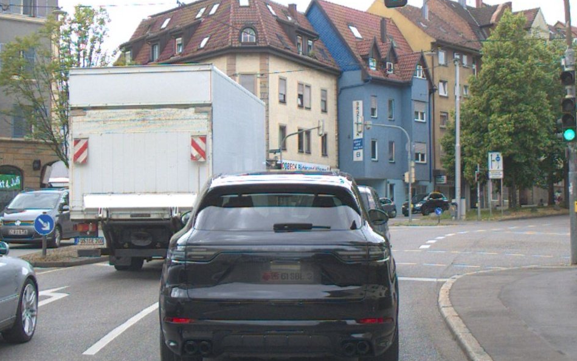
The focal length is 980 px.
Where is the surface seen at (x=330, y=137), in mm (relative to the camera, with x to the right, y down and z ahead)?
(3264, -3196, 76760)

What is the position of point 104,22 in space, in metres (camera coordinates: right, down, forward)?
(-9.35, -7.68, 49.72)

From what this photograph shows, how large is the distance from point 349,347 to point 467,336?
2486 mm

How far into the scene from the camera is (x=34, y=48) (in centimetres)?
4940

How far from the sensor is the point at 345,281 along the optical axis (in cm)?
733

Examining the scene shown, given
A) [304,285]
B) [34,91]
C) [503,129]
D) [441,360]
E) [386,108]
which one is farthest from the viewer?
[386,108]

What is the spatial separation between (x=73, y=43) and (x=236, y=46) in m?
20.2

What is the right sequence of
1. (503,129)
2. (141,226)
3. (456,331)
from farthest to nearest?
(503,129)
(141,226)
(456,331)

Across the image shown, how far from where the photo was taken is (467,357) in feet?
29.3

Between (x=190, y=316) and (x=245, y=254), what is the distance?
61cm

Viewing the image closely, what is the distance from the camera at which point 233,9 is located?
71.1 m

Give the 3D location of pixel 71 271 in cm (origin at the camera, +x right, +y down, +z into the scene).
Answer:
(-416, 166, 1869)

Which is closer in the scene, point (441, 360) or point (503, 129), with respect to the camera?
point (441, 360)

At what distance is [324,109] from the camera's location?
76.4m

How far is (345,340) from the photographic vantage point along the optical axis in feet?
24.0

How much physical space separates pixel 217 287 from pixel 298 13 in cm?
7323

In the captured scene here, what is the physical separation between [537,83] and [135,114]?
169 feet

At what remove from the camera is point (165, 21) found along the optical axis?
78.4 m

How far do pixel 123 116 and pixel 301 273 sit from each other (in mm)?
9806

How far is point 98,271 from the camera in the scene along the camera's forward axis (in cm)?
1903

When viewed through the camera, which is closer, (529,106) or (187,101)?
(187,101)

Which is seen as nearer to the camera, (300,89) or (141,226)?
(141,226)

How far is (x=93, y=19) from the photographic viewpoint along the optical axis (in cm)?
4958
